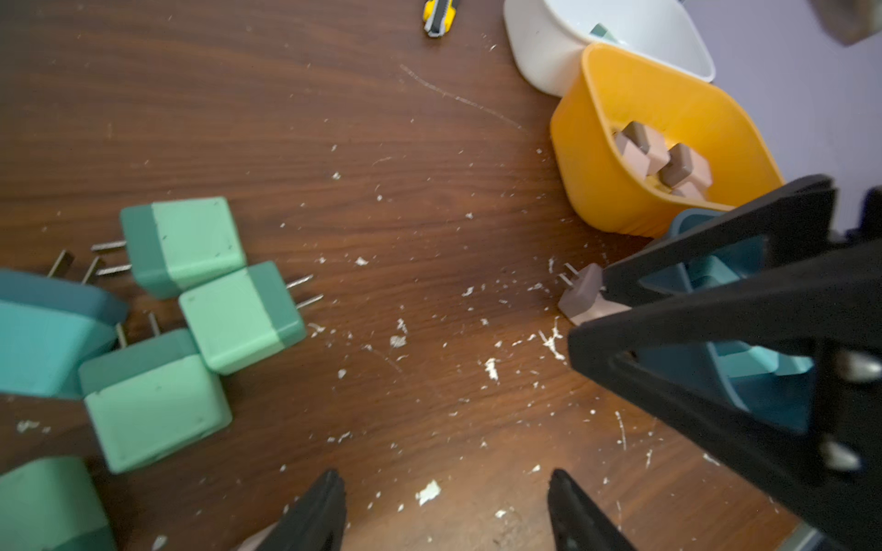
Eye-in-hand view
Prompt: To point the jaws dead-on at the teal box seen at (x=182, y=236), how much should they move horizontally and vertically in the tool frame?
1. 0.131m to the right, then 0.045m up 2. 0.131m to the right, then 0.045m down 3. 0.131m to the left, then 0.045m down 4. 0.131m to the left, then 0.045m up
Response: 4. 0.131m to the left, then 0.045m up

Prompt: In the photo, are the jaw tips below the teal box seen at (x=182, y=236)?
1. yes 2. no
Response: 1. yes

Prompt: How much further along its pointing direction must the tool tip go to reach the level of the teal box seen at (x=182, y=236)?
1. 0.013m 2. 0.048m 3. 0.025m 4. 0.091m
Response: 4. 0.091m

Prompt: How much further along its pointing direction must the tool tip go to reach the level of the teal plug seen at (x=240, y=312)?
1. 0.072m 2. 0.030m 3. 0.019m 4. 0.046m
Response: 1. 0.072m

